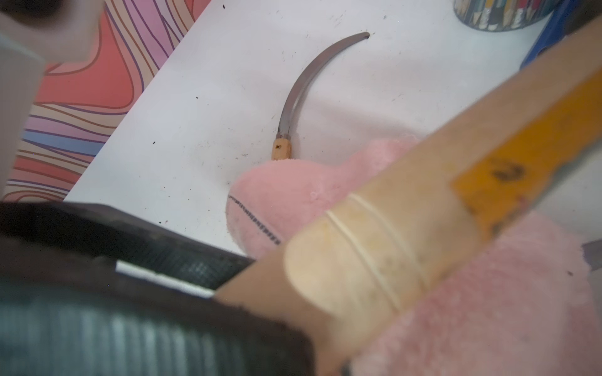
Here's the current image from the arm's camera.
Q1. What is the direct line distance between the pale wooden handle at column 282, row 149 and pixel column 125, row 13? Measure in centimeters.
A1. Around 41.1cm.

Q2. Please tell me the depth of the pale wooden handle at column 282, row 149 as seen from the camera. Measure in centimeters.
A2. It's 22.8cm away.

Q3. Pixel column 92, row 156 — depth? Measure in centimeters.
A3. Approximately 43.1cm.

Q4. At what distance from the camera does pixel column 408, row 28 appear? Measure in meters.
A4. About 0.246m from the camera.

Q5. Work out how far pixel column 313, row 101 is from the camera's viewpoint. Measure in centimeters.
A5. About 25.7cm from the camera.

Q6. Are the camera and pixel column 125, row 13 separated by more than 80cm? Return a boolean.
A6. False

